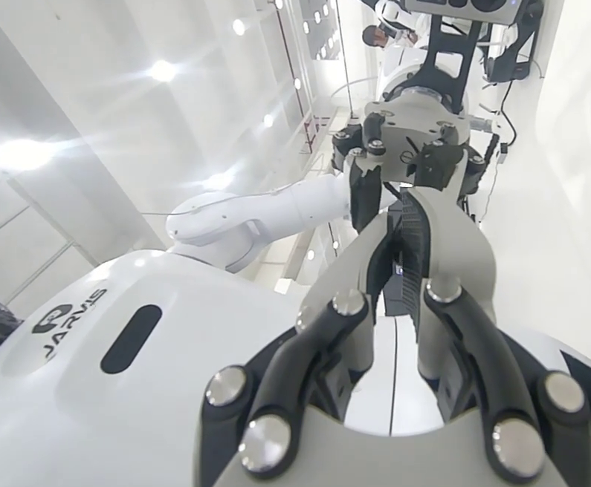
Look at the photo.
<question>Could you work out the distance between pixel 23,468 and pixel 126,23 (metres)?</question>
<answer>5.35</answer>
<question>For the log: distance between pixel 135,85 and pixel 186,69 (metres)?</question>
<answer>0.76</answer>
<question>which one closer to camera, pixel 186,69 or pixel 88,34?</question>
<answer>pixel 88,34</answer>
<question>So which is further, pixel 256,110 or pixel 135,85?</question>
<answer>pixel 256,110</answer>
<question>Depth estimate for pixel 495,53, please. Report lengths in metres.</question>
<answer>2.08</answer>
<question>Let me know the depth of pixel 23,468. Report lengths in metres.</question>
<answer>0.36</answer>
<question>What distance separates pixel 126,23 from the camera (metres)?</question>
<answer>4.53</answer>
